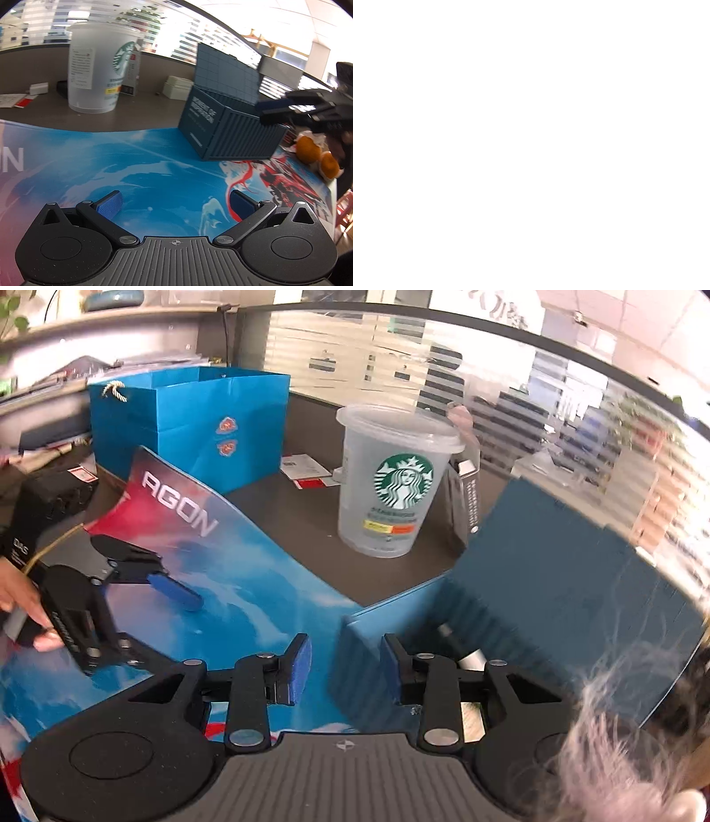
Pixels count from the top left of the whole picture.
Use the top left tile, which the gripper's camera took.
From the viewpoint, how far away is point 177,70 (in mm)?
530

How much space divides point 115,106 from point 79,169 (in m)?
0.215

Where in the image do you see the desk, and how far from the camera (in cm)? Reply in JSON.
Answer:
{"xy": [143, 114], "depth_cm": 35.4}

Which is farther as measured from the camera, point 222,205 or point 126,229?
point 222,205

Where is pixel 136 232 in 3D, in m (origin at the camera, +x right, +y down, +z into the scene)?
(-0.036, 0.072, 0.131)

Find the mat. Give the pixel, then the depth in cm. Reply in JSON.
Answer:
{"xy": [132, 167], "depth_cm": 20.1}

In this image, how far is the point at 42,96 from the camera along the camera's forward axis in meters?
0.289

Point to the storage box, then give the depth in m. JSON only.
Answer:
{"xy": [232, 130], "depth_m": 0.245}

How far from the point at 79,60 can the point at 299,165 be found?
63.0 cm

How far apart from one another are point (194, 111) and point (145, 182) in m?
0.162

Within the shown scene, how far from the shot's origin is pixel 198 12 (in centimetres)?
42.0

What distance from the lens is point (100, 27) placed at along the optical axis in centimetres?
18.5

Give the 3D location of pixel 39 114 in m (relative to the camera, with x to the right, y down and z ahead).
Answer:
(-0.268, -0.073, 0.228)

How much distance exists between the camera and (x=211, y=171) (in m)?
0.247

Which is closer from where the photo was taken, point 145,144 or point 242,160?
point 145,144

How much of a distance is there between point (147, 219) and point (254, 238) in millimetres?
114

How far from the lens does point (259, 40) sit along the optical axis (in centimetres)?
315.4

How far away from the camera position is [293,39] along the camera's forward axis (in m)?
2.467

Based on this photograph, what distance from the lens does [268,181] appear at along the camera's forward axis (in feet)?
0.899

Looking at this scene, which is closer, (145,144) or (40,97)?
(145,144)
